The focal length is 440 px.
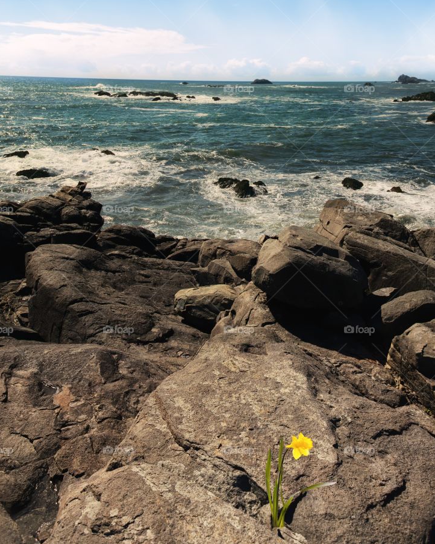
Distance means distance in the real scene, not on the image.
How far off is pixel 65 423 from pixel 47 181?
22.5 m

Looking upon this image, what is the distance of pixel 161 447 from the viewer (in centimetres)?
412

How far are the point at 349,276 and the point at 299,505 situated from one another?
4.91 metres

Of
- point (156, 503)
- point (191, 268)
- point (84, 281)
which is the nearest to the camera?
point (156, 503)

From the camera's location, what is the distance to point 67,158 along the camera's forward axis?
3051 centimetres

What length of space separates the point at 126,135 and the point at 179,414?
38870 mm

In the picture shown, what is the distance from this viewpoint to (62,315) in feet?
26.7

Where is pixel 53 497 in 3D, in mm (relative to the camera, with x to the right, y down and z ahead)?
(-1566, 2161, 4235)

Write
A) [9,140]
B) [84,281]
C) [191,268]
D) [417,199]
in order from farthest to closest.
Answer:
[9,140], [417,199], [191,268], [84,281]

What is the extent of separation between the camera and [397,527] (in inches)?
136

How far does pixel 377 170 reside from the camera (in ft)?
89.4

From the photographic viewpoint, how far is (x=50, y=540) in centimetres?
325

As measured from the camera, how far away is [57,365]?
566cm

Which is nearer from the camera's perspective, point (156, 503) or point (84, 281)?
point (156, 503)

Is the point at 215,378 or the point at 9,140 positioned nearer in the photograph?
the point at 215,378

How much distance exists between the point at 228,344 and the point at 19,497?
2855mm

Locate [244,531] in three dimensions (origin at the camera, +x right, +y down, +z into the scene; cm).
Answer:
(20, 187, 316)

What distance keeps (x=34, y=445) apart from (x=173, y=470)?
187 cm

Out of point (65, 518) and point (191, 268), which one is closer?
point (65, 518)

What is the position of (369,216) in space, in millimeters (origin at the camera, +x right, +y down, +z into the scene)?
(4283, -1566, 12237)

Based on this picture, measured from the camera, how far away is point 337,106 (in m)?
70.2

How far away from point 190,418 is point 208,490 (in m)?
0.94

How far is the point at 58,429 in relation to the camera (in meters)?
4.91
